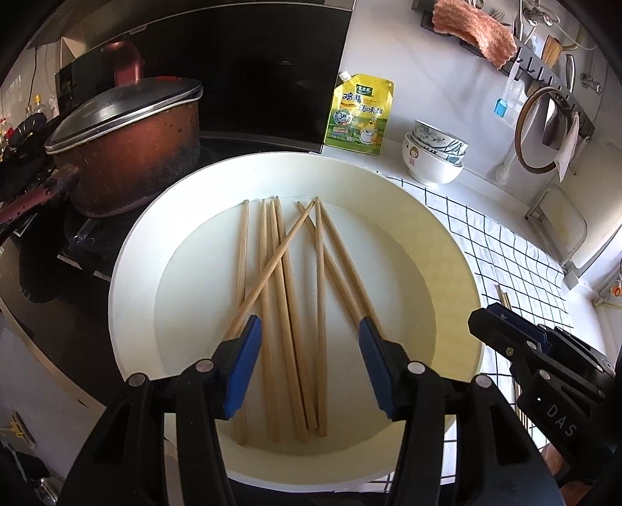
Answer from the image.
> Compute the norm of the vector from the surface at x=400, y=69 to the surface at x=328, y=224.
400 mm
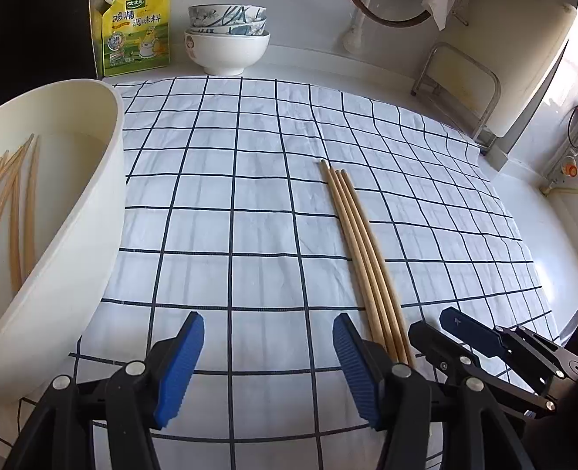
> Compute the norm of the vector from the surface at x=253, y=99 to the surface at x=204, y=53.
118 mm
